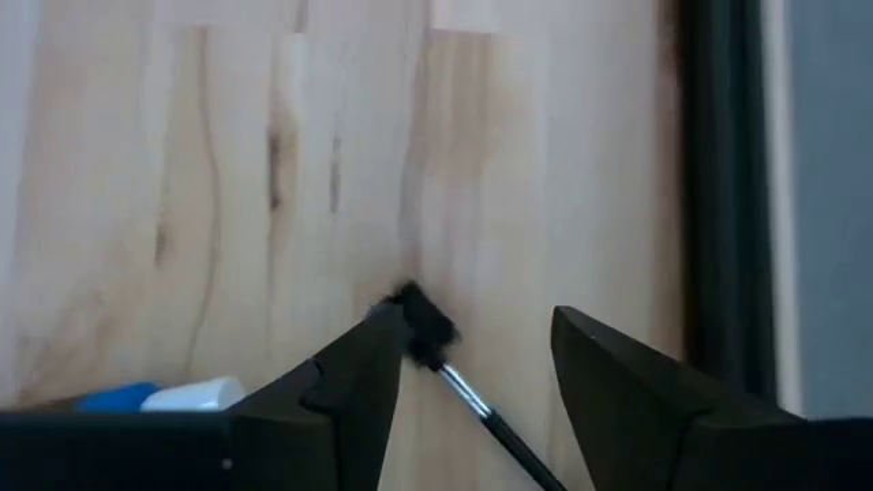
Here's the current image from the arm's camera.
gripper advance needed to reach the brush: 0.033 m
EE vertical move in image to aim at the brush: down
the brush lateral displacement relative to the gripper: 0.012 m left
